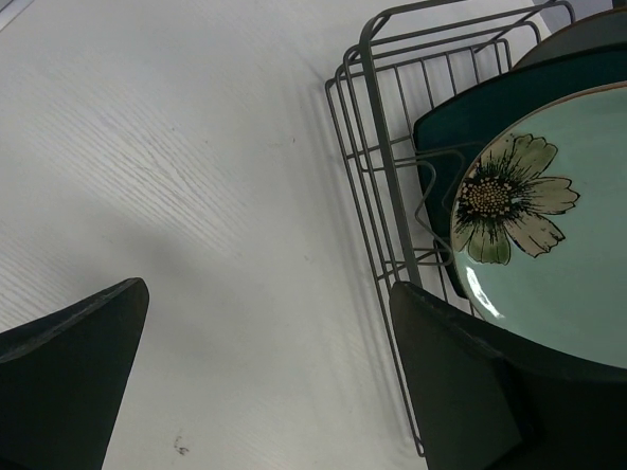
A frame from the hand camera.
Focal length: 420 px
fingertips to the painted flower at (505, 200) under 10 cm? Answer: no
How far sideways must you move the gripper to be aligned with the rack at (397, 74) in cm? Count left as positive. Answer: -10.5
The teal plate at (468, 121), left of the hand or right of it? Answer: right
In which lateral direction, left or right, does the mint-green plate at (538, 219) sit relative to the gripper? Answer: right
How far does the hand need to go straight ahead to be even with the mint-green plate at (538, 219) in cm? Answer: 10.2
